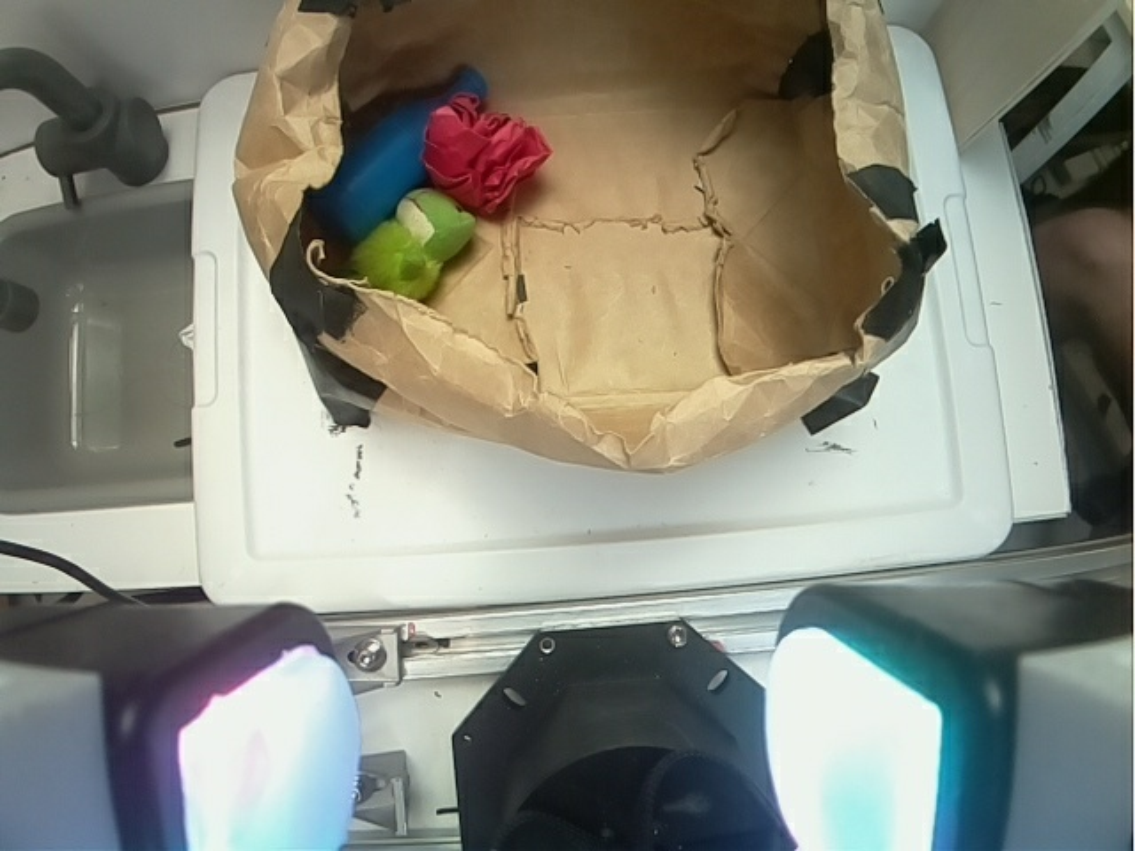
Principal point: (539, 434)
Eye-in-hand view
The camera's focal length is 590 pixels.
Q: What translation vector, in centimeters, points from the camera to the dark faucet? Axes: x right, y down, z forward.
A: -24.1, -16.6, 28.0
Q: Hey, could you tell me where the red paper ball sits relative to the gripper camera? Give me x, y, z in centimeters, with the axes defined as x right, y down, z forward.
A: -2.6, -12.9, 26.4
